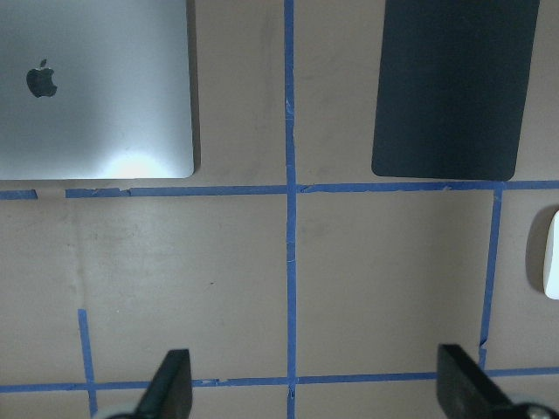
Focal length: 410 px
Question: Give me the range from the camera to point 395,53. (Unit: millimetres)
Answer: I'd estimate 431 millimetres.

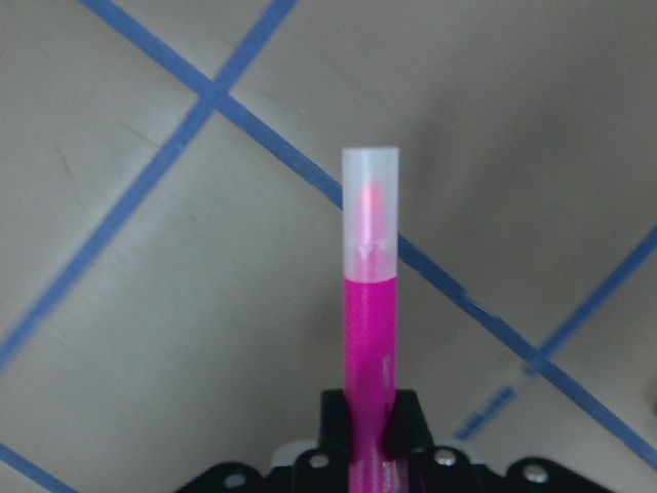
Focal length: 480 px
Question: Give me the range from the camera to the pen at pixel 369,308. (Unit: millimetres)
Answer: I'd estimate 145 millimetres.

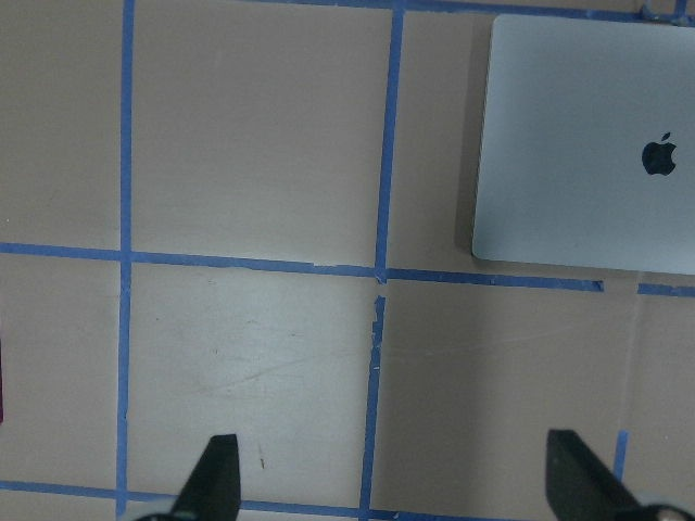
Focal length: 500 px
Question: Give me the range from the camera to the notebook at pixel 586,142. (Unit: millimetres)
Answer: I'd estimate 442 millimetres.

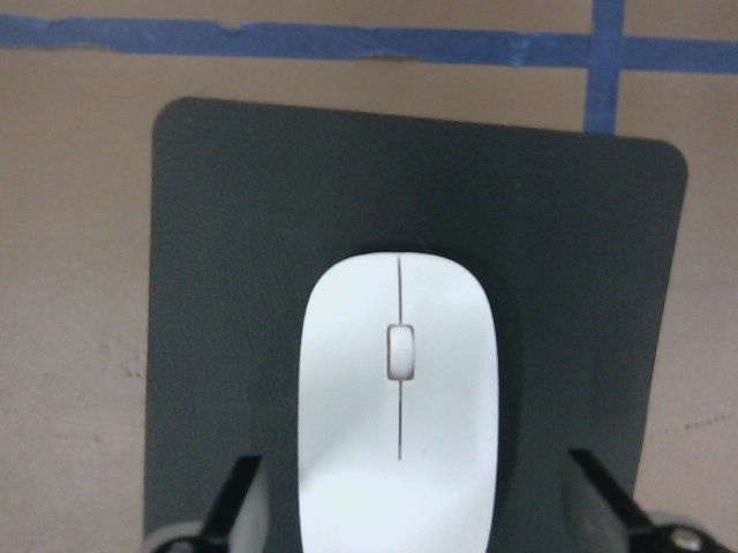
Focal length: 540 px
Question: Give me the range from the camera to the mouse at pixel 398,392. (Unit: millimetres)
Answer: I'd estimate 152 millimetres.

